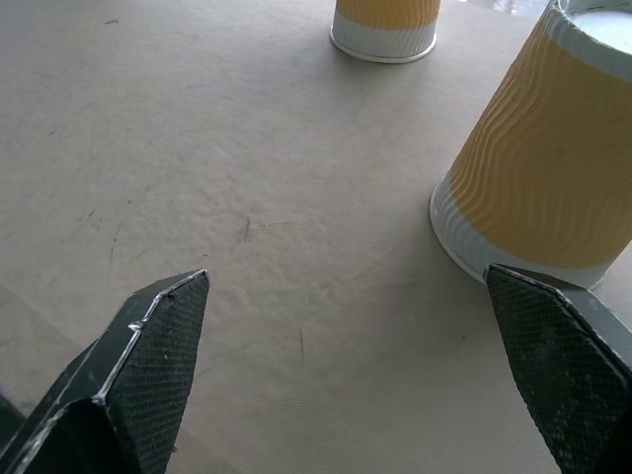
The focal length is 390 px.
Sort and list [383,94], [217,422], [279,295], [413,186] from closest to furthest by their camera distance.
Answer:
[217,422] < [279,295] < [413,186] < [383,94]

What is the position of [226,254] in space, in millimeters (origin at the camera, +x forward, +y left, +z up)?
(165, 36, -7)

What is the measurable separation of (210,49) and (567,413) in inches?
10.90

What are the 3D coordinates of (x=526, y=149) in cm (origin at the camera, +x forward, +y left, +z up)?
(12.6, -7.0, 2.9)

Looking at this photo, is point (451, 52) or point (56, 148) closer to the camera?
point (56, 148)

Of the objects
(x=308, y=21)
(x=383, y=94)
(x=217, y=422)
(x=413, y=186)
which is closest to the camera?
(x=217, y=422)

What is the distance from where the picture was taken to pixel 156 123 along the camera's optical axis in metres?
0.215

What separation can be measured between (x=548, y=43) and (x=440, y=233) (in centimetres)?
8.1

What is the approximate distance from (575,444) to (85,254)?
6.76 inches

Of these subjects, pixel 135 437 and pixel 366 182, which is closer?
pixel 135 437

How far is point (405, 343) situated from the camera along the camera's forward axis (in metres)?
0.141

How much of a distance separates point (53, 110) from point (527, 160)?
242mm

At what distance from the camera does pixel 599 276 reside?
0.150 m

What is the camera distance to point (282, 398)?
12.9 centimetres

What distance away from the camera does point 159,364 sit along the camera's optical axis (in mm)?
71

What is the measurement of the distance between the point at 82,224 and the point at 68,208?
13mm

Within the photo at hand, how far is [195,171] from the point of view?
0.193 meters

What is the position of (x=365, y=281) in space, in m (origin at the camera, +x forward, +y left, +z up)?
(0.158, -0.022, -0.018)

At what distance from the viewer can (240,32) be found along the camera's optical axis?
0.280m

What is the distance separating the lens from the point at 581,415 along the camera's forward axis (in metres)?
0.066

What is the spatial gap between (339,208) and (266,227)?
35 mm

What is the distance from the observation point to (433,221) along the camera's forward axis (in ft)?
0.579

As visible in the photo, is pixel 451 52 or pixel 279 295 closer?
pixel 279 295
